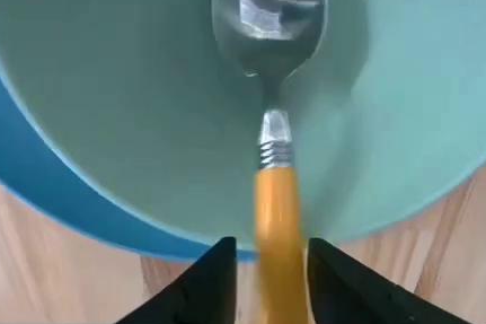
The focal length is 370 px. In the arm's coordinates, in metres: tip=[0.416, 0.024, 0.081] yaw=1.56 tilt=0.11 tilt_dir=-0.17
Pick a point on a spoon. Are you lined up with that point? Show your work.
Spoon: pixel (270, 156)
Going straight down, the gripper lands at: (279, 256)
Gap right in the image: about -0.002 m
Gap up in the image: about 0.024 m
Image right, in the arm's axes = (cos(yaw), sin(yaw)) = (cos(1.56), sin(1.56)) = (0.011, 1.000)
Image up, in the arm's axes = (-sin(yaw), cos(yaw)) = (-1.000, 0.011)
Move = gap right * image right + gap up * image up = -0.002 * (0.011, 1.000) + 0.024 * (-1.000, 0.011) = (-0.024, -0.002) m
Target = tip + move = (0.416, 0.024) + (-0.024, -0.002) = (0.392, 0.022) m
Distance to move = sqrt((-0.024)^2 + (-0.002)^2) = 0.024 m
Lined up (within 0.02 m)? 0.024 >= 0.02, so no
